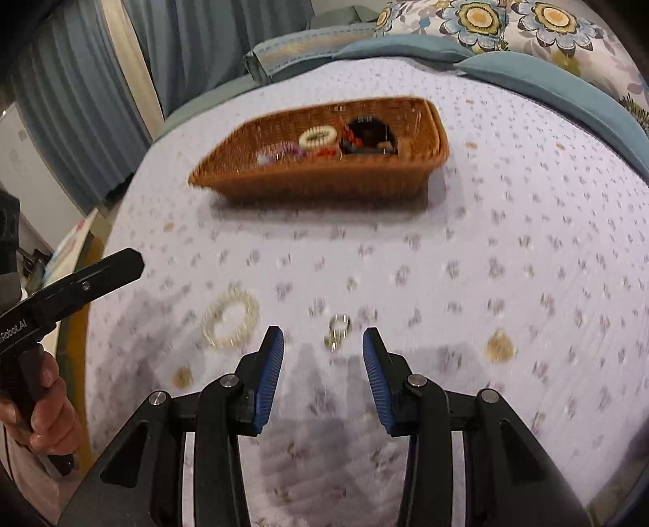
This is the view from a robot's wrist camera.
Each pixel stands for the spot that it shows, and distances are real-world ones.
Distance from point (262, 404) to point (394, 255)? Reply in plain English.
A string stretched from point (394, 255) to point (262, 404) would measure 0.153 meters.
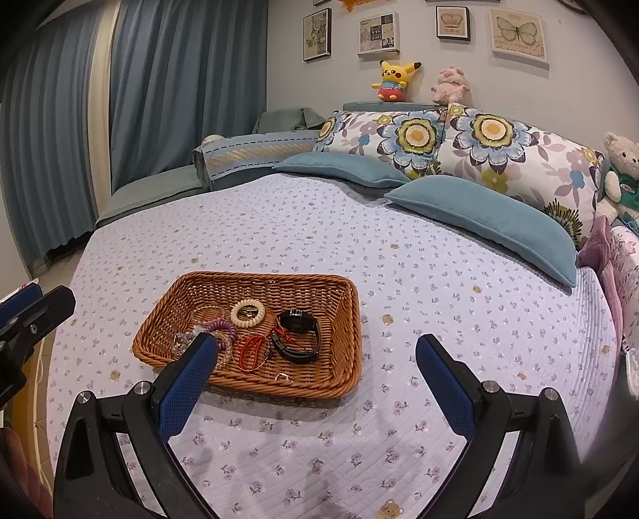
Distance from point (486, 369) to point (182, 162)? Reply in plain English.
A string stretched from point (182, 162) to point (486, 369) would measure 2.487 meters.
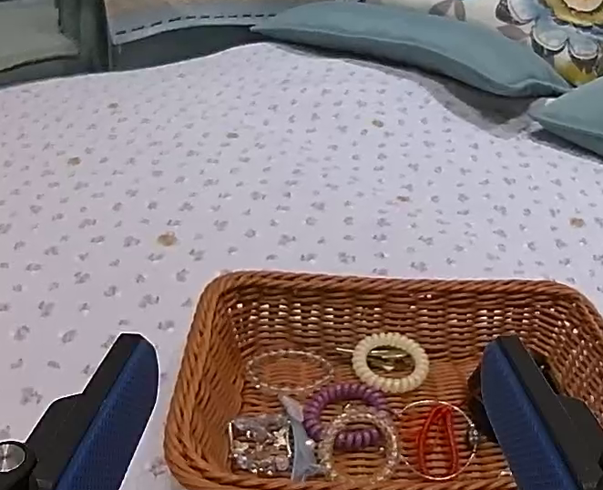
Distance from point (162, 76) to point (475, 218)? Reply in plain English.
A string stretched from point (475, 218) to point (162, 76) would measure 0.665 meters.
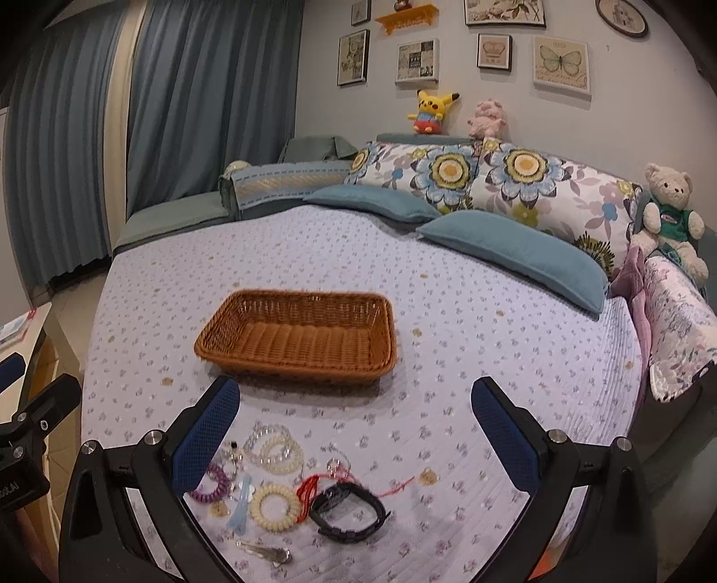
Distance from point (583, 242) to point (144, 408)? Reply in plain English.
A string stretched from point (144, 408) to point (583, 242) would measure 1.135 meters.
